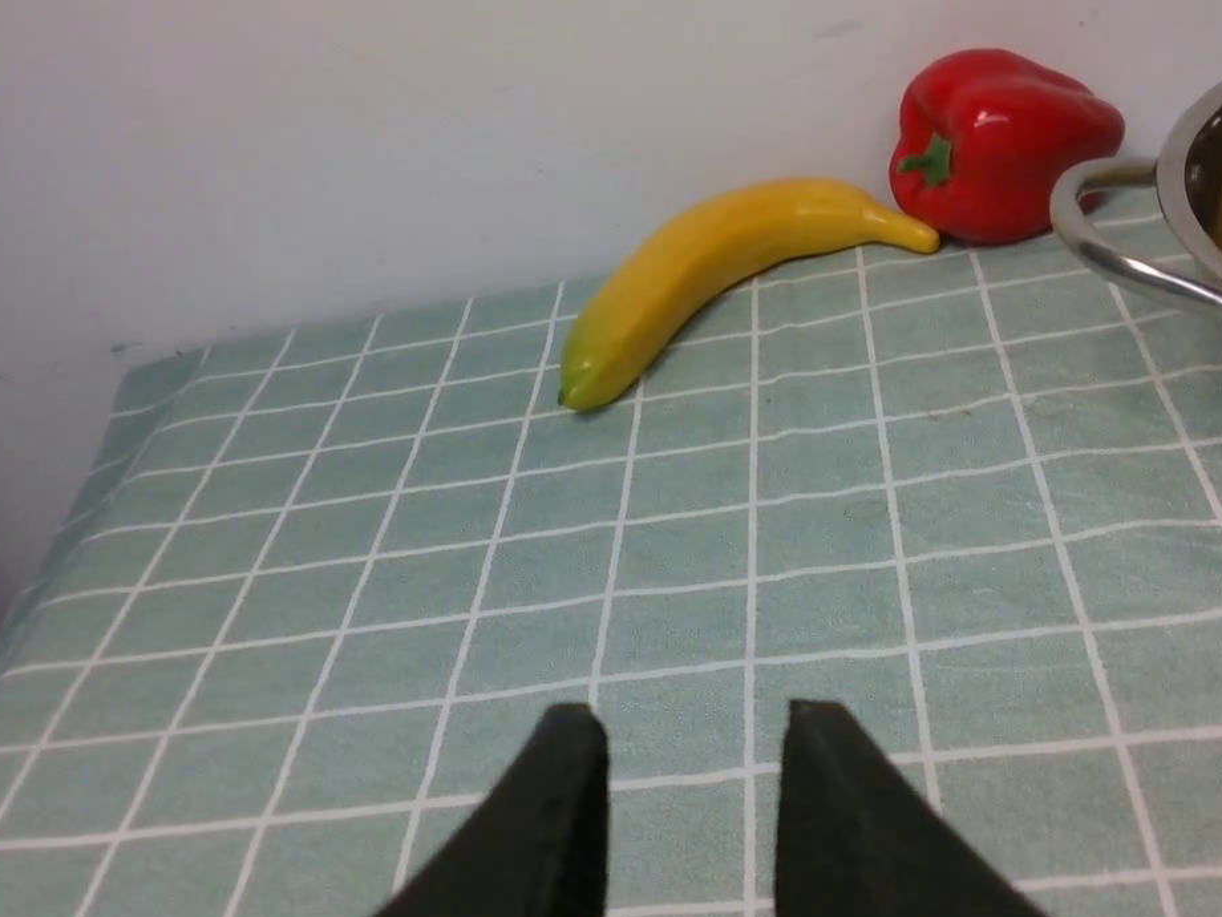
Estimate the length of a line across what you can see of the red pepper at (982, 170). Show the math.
Actual span ≈ 7.8 cm
Opposite edges: (946, 236), (1042, 65)
Span in pixels = sqrt((1042 - 946)^2 + (236 - 65)^2) = 196 px
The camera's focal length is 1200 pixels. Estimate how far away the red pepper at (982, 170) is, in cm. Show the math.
Distance from the camera = focal length * actual span / span in pixels = 1200 * 7.8 / 196 = 47.8 cm
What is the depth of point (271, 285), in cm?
60.5
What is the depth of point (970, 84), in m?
0.485
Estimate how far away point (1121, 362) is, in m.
0.430
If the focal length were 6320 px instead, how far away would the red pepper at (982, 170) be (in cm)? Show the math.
Distance from the camera = focal length * actual span / span in pixels = 6320 * 7.8 / 196 = 251.5 cm
